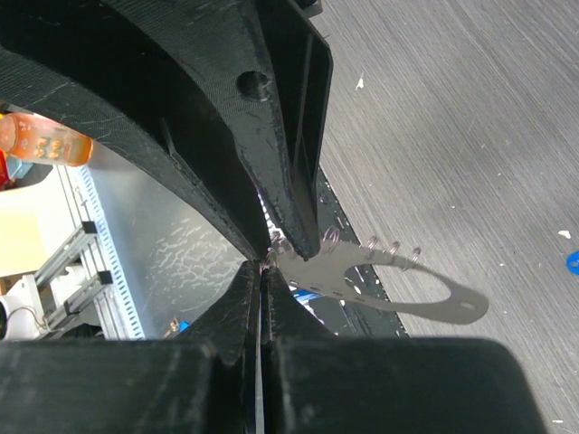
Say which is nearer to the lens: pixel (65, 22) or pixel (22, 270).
pixel (65, 22)
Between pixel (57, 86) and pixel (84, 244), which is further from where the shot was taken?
pixel (84, 244)
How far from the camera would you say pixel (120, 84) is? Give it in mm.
100 mm
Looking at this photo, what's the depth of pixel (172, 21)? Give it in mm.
76 mm
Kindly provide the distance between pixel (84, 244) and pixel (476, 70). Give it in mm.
776 mm
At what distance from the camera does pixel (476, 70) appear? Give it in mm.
433 mm
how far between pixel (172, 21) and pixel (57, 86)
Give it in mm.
33 mm
